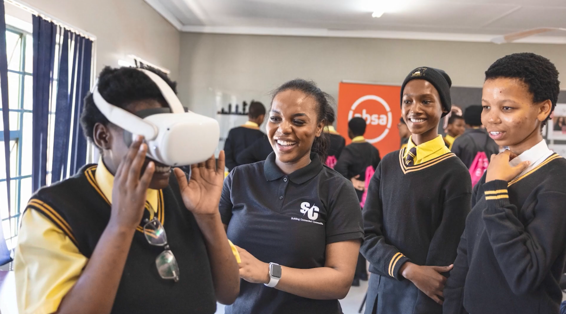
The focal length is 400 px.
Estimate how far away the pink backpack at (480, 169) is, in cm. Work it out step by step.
Edges: (486, 156), (471, 185)
Physical span ≈ 30.1 cm
Span in the image = √((486 - 471)² + (185 - 156)²) = 33 px
Distance from the camera = focal length · physical span / span in the image = 400 · 30.1 / 33 = 364.8 cm
